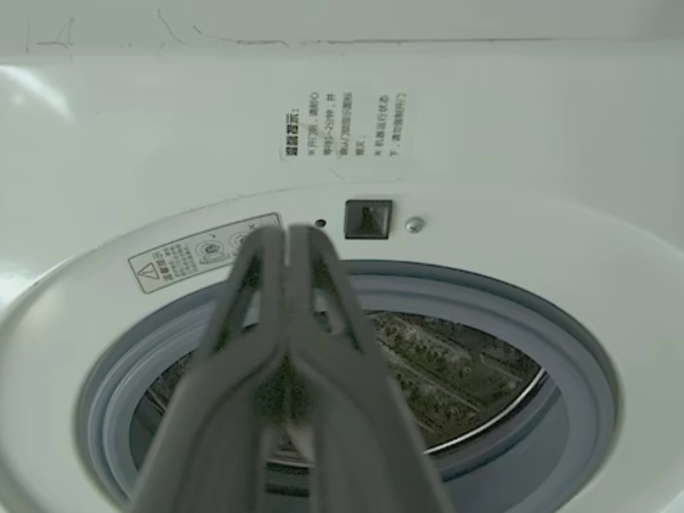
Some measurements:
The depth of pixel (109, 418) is 0.433 m.
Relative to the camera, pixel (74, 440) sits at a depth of 0.454 m.
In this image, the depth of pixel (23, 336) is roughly 0.375 m.
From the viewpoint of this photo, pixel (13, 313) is 0.351 m away.
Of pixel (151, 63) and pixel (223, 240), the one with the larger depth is pixel (223, 240).
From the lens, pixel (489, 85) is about 0.275 m away.
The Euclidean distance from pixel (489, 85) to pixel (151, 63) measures 0.129 m.
